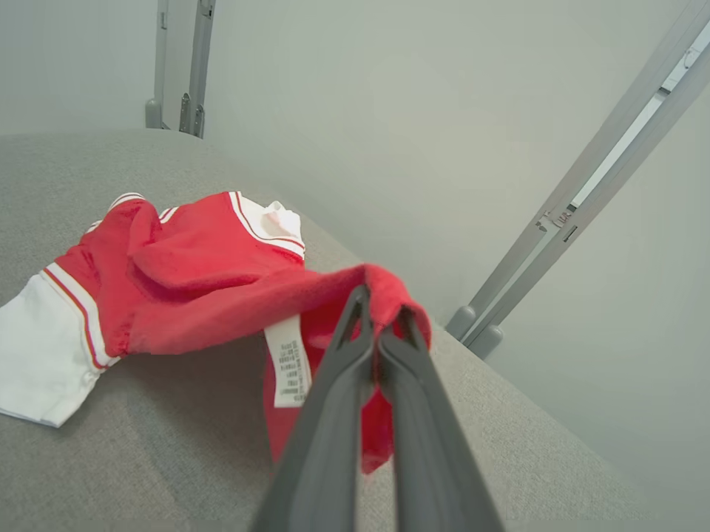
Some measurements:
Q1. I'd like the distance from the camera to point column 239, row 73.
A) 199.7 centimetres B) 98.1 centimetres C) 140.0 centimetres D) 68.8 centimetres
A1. B) 98.1 centimetres

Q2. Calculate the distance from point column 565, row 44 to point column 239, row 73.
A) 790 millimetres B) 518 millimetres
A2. A) 790 millimetres

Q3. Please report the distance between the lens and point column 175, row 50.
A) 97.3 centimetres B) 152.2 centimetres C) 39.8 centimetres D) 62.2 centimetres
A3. A) 97.3 centimetres

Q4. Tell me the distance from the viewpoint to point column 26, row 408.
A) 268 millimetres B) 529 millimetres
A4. A) 268 millimetres

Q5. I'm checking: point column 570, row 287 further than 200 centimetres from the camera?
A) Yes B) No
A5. B) No

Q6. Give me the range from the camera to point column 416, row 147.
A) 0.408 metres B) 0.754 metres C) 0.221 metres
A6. B) 0.754 metres

